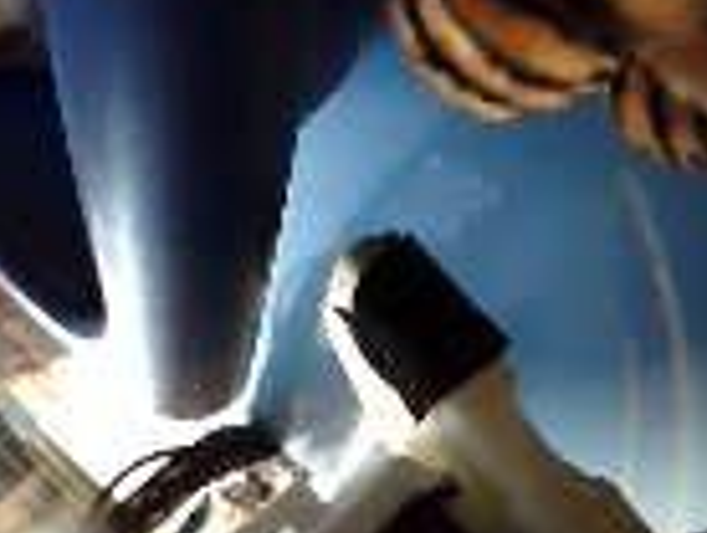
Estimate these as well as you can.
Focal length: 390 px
Determine whether point 2,269 or point 397,146 is closer to the camera.
point 2,269
At what distance from the camera does point 320,243 appear? (in centimeters) No need to be exact.
15 centimeters
How far into the scene is point 489,207, counting from the camera? (in centimeters) No need to be exact.
12 centimeters
What's the straight distance from point 320,243 over to point 23,192? (in centimeters) No need to be exact.
10 centimeters
Using depth, how far is point 350,135 from point 489,207? (in centimeters) No need to be exact.
5 centimeters
How far off is point 473,197 from whoever took this picture? (in centimeters) No need to be exact.
11 centimeters
Work out how far point 23,192 is from the camera's viewpoint. (in centimeters) No need to be exact.
6 centimeters
Point 350,135 — depth? (in centimeters) No need to be exact.
12 centimeters
